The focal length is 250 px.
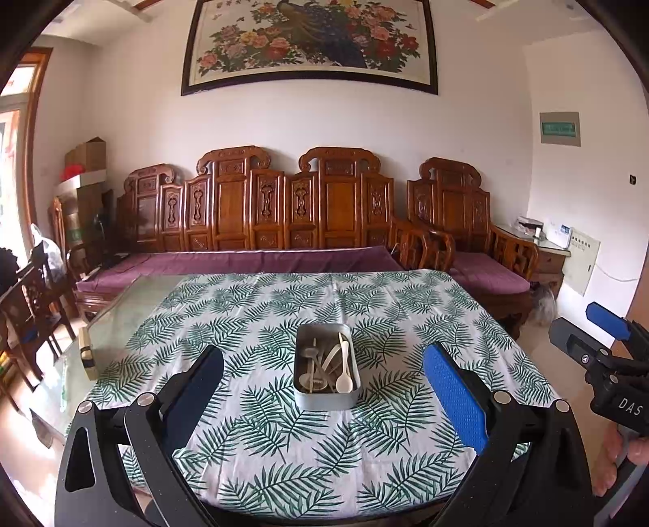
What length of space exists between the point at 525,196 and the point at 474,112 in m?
0.843

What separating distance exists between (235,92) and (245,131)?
0.313 m

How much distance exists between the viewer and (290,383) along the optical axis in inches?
18.61

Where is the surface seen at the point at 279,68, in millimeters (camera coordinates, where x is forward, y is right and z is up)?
(1188, -292, 1353)

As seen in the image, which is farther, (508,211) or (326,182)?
(508,211)

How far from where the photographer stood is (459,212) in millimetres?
1538

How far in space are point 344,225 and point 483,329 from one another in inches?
42.99

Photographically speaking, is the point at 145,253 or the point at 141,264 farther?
the point at 145,253

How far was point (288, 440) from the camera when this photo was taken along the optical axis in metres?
0.349

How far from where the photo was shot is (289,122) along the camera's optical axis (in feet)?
4.493

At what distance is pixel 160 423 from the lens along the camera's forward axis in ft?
0.193

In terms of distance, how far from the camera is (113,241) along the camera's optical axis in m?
1.390

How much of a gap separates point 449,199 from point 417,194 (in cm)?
24.3

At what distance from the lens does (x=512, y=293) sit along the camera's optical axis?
1.083 m

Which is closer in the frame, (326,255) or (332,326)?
(332,326)

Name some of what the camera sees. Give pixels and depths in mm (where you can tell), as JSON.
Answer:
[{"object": "grey metal tin", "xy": [327, 401], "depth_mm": 398}, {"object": "carved wooden sofa", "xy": [260, 211], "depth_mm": 1503}, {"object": "leaf-print tablecloth", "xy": [260, 308], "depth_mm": 723}, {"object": "armchair", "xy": [467, 227], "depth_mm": 1557}, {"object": "glass-topped table", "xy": [122, 300]}, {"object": "small block", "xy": [86, 353]}]

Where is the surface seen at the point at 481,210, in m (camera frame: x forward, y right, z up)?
(1.534, 1.159, 0.483)

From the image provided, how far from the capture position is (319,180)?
1.476 meters
